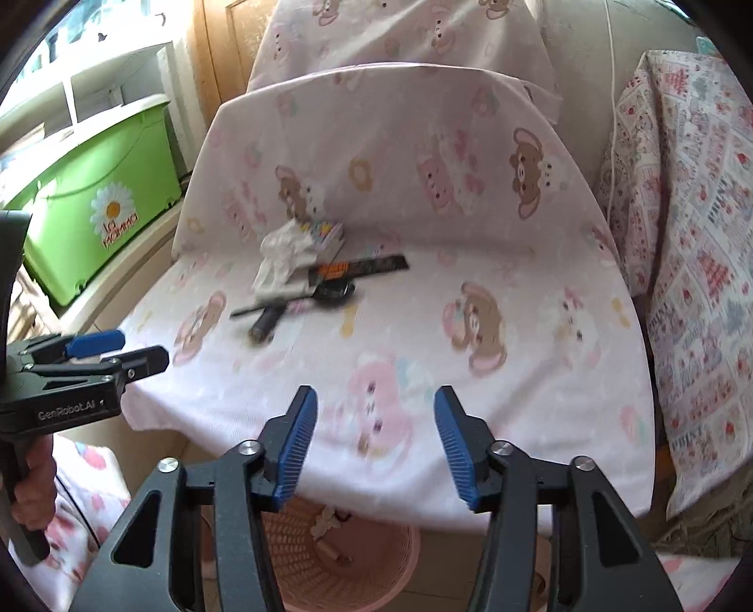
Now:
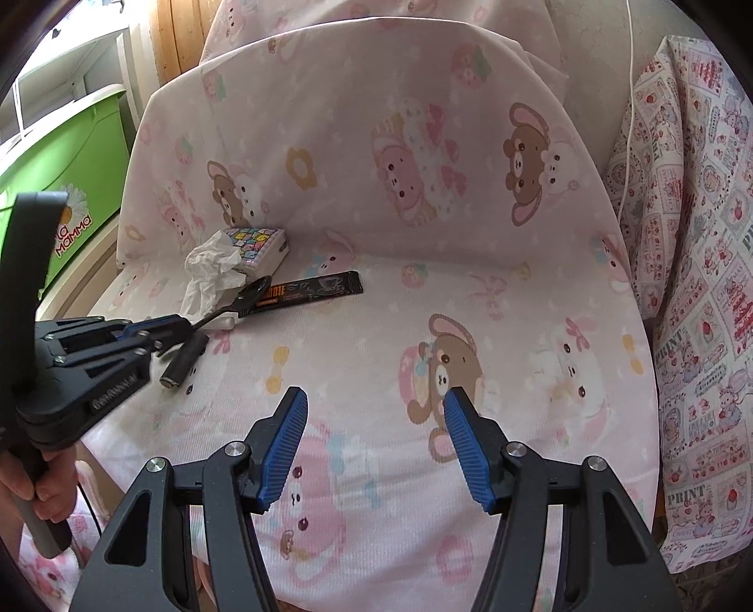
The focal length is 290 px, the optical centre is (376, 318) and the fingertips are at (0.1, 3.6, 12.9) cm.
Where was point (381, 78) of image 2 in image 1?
[423, 110]
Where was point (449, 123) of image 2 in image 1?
[471, 143]
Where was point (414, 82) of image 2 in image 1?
[446, 113]
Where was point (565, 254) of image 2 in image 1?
[561, 239]
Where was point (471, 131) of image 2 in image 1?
[486, 148]
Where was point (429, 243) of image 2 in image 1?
[458, 232]
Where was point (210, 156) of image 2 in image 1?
[278, 161]
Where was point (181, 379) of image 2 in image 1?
[265, 330]
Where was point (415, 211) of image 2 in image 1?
[447, 208]
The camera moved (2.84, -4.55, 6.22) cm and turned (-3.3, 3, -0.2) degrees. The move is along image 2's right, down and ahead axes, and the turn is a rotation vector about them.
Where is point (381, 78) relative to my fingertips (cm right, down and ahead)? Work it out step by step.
Match in image 1: (423, 110)
Lens distortion: too large to triangulate
Depth by eye ≈ 13.6 cm
Right of the camera ≈ 0.3 cm
Down from the camera ≈ -15.0 cm
Offset = (right, down, depth) - fingertips = (0.3, -15.0, 13.6) - (0.1, 3.6, 12.9) = (0.2, -18.6, 0.7) cm
Would the fingertips close on that exact spot? no
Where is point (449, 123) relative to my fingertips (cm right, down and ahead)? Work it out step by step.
Match in image 1: (471, 143)
Lens distortion: too large to triangulate
Depth by eye ≈ 15.4 cm
Right of the camera ≈ 4.8 cm
Down from the camera ≈ -12.7 cm
Offset = (right, down, depth) - fingertips = (4.8, -12.7, 15.4) - (0.1, 3.6, 12.9) = (4.7, -16.3, 2.5) cm
Would the fingertips close on that exact spot? no
